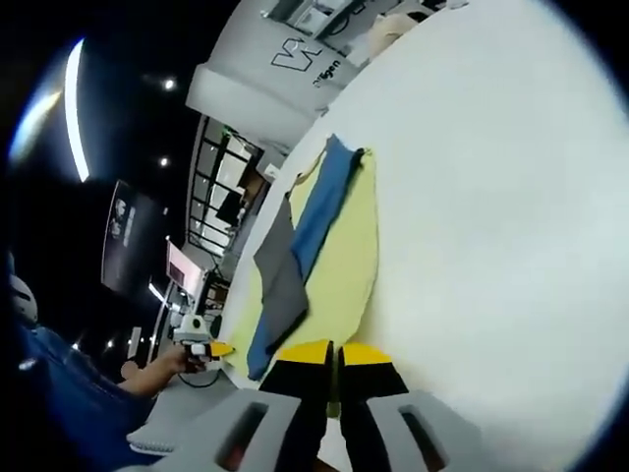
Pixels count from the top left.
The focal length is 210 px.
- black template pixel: Not found.
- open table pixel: (492, 216)
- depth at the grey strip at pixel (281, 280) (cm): 27.0
